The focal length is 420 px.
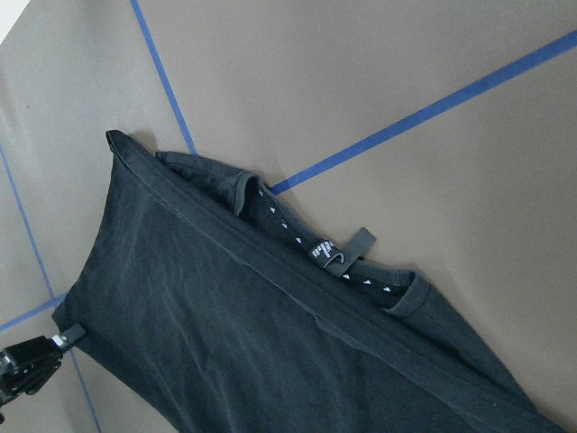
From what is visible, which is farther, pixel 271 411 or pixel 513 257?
pixel 271 411

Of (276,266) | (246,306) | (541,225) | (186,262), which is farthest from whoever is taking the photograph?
(186,262)

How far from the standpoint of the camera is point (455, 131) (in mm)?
320

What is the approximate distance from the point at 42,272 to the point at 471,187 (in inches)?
26.12

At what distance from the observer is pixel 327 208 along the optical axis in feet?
1.268

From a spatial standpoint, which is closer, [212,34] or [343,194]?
[343,194]

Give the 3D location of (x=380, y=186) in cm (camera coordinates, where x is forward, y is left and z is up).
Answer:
(35.7, -7.7, 2.5)

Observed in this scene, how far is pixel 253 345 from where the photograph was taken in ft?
1.466

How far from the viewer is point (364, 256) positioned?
373mm

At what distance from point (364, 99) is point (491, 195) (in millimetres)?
128

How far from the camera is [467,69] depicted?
1.015ft

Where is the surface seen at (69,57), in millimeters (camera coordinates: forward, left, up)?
(559, 295, 212)

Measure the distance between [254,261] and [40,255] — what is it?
17.79 inches

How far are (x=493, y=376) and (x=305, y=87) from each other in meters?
0.288

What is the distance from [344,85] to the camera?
361 mm

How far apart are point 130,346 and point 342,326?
0.340 metres

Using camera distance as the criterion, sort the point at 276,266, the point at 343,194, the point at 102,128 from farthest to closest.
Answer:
1. the point at 102,128
2. the point at 276,266
3. the point at 343,194

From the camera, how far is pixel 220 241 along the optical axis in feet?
1.455

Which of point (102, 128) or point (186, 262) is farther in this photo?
point (102, 128)

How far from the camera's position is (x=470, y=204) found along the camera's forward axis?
322 mm

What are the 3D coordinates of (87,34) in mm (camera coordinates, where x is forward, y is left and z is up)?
(534, 260, 232)

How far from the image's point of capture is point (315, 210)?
39.3 cm

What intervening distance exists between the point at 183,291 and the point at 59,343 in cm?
25.2
